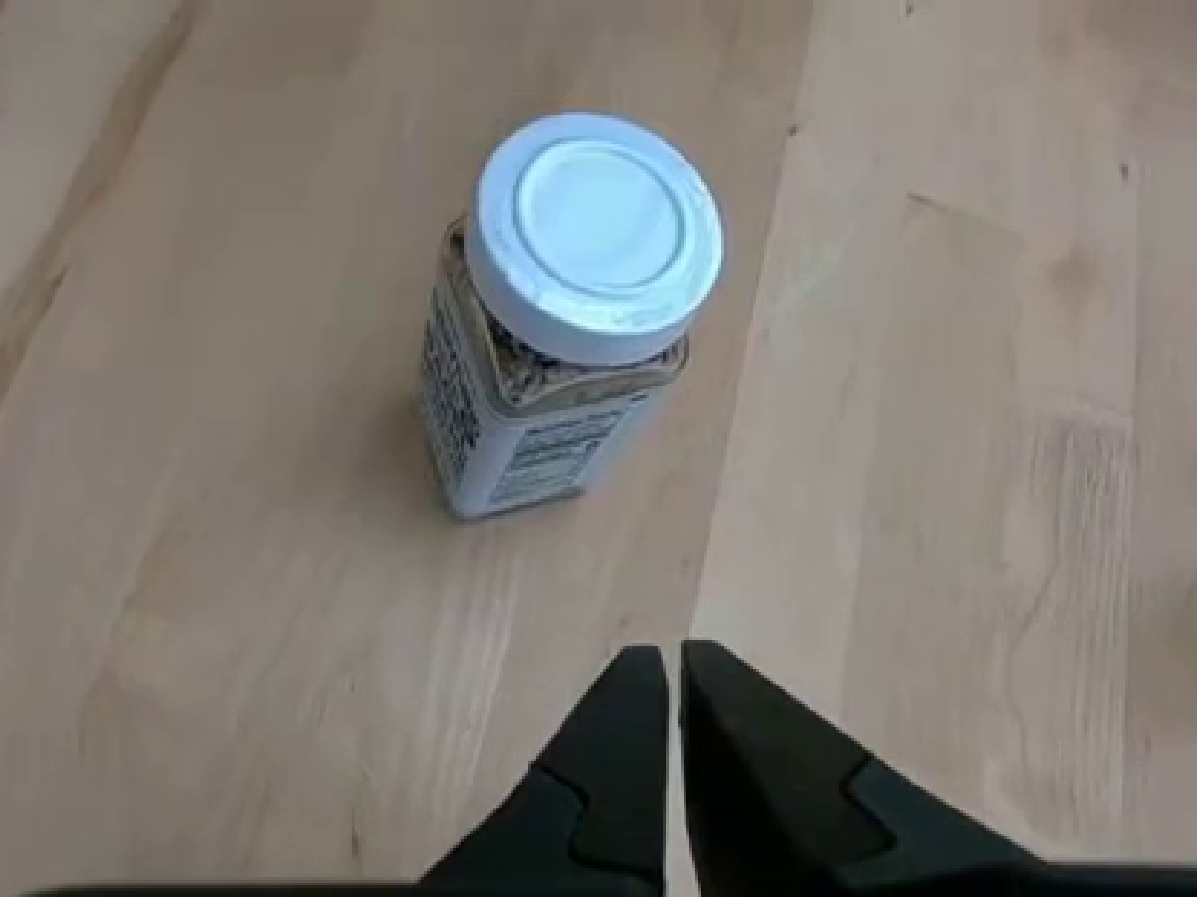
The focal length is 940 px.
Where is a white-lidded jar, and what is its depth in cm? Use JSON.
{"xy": [584, 246], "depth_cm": 15.9}
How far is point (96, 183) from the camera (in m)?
0.254
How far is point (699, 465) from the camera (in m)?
0.273
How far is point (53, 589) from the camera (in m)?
0.222
